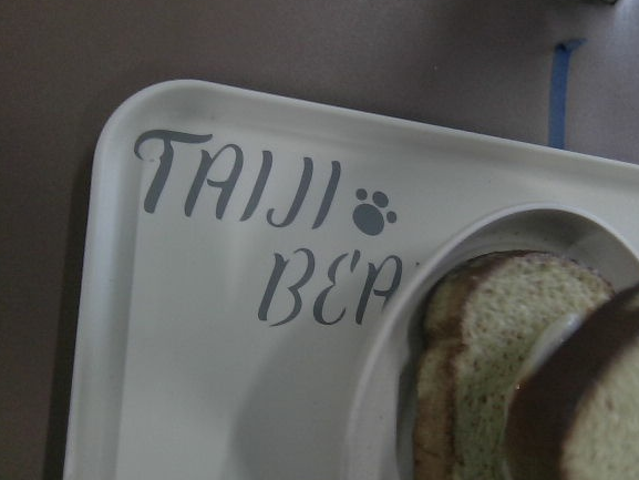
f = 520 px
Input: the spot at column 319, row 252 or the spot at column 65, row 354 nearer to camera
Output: the spot at column 65, row 354
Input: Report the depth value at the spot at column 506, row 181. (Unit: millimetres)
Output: 244 millimeters
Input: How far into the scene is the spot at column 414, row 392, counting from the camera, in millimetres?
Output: 192 millimeters
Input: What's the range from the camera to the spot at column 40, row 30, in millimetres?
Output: 179 millimeters
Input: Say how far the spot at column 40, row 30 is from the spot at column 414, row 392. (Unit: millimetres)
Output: 187 millimeters
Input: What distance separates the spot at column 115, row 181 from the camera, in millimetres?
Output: 181 millimeters
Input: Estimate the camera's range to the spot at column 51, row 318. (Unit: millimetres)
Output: 172 millimeters
